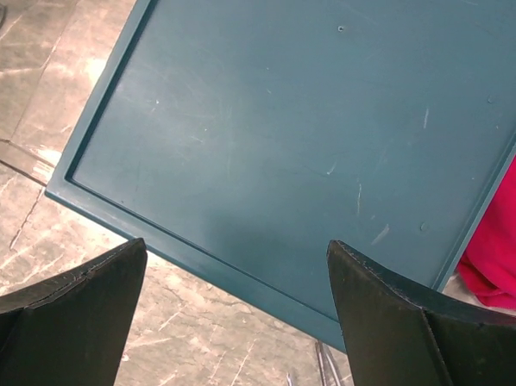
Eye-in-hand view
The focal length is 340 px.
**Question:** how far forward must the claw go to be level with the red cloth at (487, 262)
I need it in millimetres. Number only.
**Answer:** 64

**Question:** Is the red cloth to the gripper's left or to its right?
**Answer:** right

